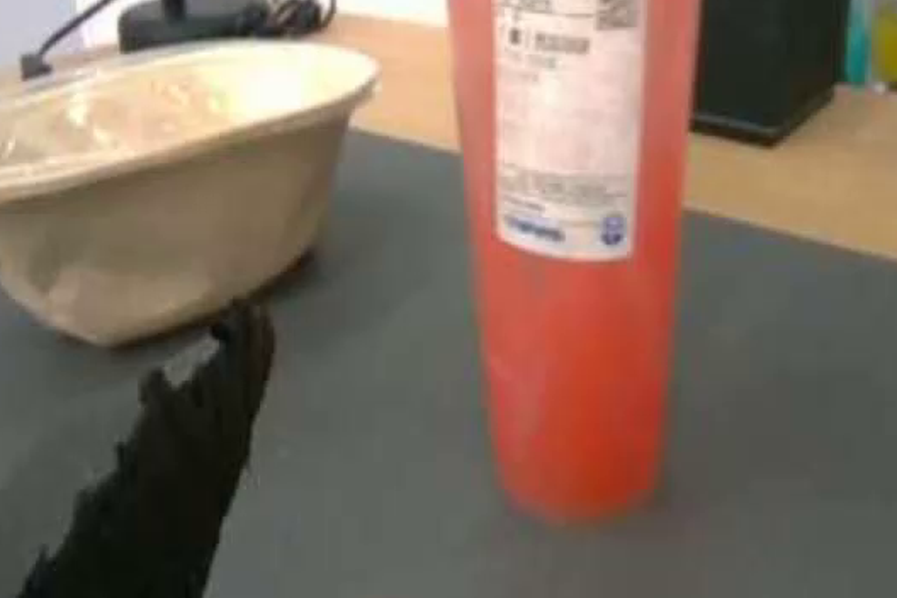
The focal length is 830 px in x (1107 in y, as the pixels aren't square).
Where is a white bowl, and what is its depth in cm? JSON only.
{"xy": [129, 192], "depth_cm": 31.0}
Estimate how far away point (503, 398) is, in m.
0.239
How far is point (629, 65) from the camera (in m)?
0.201
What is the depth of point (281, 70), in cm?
42.2
